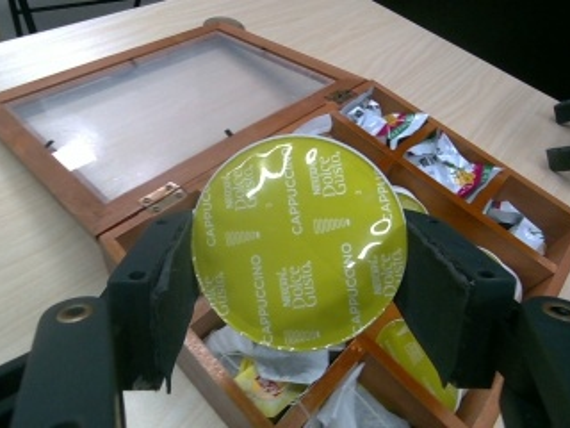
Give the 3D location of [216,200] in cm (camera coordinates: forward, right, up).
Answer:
(9.4, -1.7, 0.3)

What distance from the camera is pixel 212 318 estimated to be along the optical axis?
18.9 cm

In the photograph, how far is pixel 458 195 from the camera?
289 mm

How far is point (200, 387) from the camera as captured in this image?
0.198m

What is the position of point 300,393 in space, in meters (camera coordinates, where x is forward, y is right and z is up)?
(0.173, 0.007, -0.080)

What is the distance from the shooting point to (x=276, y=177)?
93 mm

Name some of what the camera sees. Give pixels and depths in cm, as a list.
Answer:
- yellow-green coffee capsule (300, 241): 9.2 cm

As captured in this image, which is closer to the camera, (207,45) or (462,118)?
(207,45)

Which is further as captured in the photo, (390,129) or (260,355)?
(390,129)

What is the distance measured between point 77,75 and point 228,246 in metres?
0.307

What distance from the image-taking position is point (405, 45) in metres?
0.506

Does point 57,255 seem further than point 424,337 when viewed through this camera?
Yes

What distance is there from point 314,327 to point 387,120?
26.0cm

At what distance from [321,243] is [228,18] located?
42.6 centimetres

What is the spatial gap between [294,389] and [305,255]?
0.355 ft

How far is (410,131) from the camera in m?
0.307

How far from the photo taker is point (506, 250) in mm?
258

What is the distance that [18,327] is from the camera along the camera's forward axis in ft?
0.674
